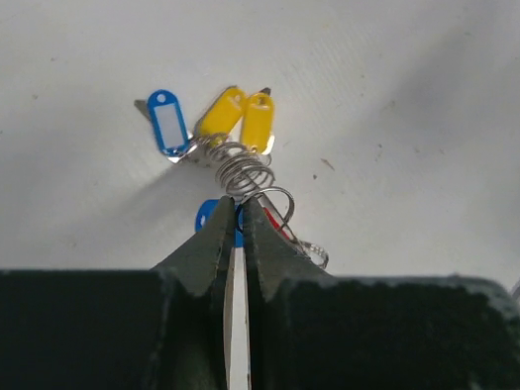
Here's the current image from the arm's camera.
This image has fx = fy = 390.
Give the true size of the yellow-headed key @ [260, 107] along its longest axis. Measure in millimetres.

Approximately 47 mm

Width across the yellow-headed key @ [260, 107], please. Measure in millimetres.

Approximately 22 mm

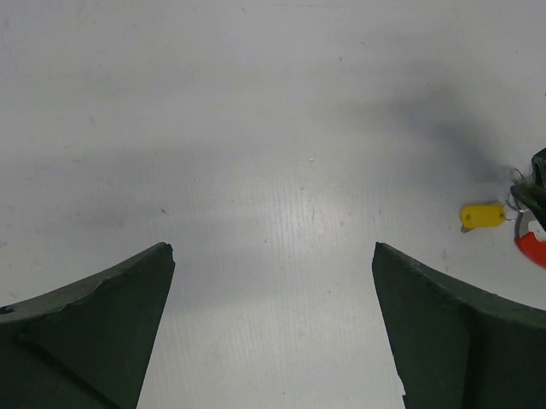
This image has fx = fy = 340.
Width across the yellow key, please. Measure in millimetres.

Approximately 23 mm

